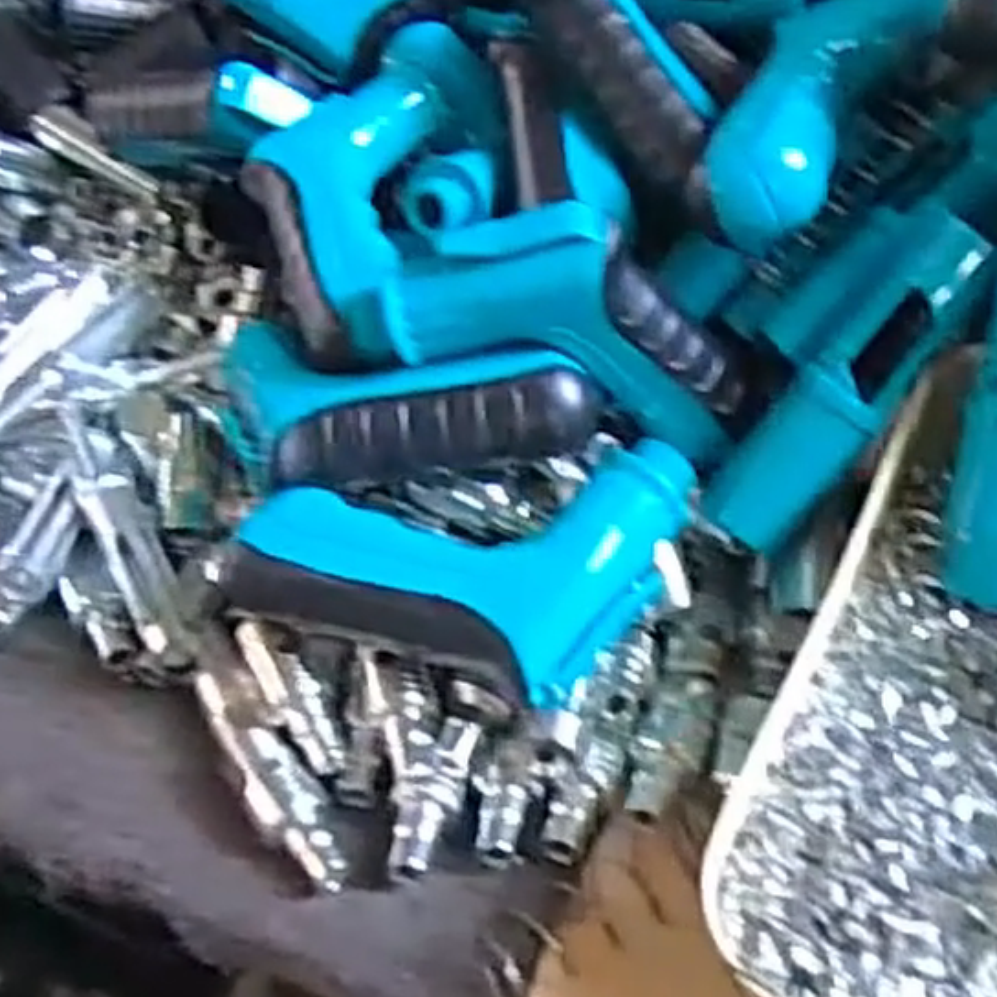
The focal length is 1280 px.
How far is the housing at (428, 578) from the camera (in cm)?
39.8
